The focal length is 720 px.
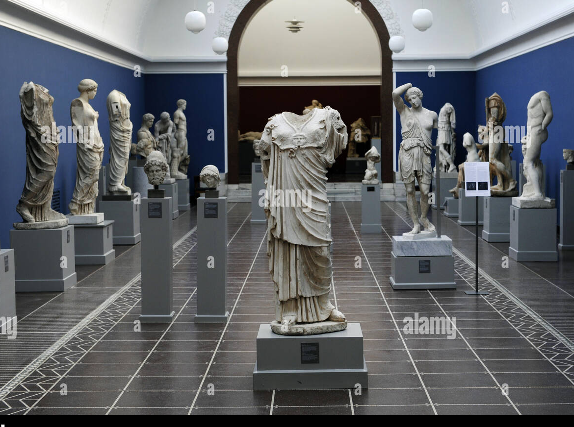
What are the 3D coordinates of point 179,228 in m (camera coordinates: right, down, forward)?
(-2.52, 0.35, 16.76)

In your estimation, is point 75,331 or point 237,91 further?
point 237,91

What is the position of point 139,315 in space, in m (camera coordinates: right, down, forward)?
(-1.82, 1.26, 8.76)

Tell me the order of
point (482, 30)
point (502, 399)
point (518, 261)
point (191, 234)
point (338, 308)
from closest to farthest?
1. point (502, 399)
2. point (338, 308)
3. point (518, 261)
4. point (191, 234)
5. point (482, 30)

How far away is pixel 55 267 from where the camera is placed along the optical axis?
10.2m

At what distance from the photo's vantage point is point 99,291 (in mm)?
10207

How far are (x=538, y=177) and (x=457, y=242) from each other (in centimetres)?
238

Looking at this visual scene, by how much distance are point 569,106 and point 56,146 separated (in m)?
10.1

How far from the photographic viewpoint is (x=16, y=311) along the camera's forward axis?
29.6 feet

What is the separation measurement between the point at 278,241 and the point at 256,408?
139cm

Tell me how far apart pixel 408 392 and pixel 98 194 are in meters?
9.86

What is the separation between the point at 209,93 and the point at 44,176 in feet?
44.8

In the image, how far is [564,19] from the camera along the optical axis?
47.9 feet

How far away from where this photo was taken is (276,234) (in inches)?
237

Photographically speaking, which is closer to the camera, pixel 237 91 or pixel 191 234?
pixel 191 234

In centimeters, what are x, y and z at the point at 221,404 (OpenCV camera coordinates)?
(-54, 155, 579)

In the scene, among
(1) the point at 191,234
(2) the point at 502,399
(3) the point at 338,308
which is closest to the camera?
(2) the point at 502,399

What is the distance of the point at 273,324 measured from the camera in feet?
20.4

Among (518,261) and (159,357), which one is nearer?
(159,357)

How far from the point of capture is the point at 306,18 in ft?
103

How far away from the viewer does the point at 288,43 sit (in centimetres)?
3218

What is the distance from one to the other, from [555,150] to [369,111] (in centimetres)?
1752

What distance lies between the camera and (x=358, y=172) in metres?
30.1
